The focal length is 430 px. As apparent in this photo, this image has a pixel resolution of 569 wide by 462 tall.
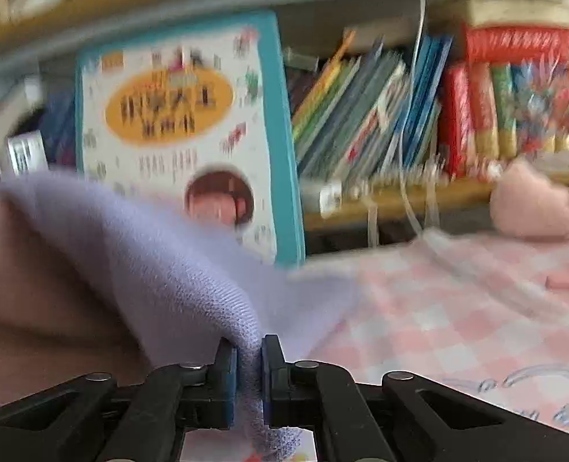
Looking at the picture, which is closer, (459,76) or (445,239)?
(445,239)

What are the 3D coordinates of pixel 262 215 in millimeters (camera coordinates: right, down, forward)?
(-22, -15, 426)

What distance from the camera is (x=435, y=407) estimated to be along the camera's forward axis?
0.078 meters

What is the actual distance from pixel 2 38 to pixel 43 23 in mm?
57

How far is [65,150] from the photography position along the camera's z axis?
0.495 meters

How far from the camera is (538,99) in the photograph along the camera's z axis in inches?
18.20

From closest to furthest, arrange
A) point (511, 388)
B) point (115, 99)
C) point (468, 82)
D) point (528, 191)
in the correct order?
point (511, 388) < point (528, 191) < point (115, 99) < point (468, 82)

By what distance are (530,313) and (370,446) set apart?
28.5cm

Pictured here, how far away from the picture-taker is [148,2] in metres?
0.444

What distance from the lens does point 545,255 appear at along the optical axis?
0.369m

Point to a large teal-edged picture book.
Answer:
(190, 131)

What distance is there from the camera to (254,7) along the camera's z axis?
0.494 meters

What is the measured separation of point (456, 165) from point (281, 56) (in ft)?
0.832

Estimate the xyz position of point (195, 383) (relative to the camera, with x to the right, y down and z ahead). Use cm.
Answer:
(-2.0, 3.5, 9.3)

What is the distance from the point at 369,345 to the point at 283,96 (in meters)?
0.264

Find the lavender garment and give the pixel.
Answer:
(144, 263)

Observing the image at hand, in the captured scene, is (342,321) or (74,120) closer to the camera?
(342,321)

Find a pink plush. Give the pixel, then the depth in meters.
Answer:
(535, 205), 0.392 meters

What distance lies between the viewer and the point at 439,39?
0.481 m

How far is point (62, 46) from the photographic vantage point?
48.9 cm
